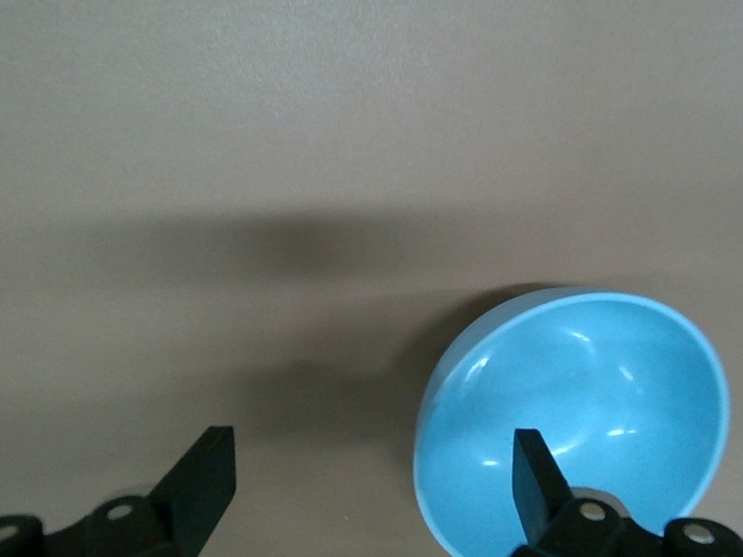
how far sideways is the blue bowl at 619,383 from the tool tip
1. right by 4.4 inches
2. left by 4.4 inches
1
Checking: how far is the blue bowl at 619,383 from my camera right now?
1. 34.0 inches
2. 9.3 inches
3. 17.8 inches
2
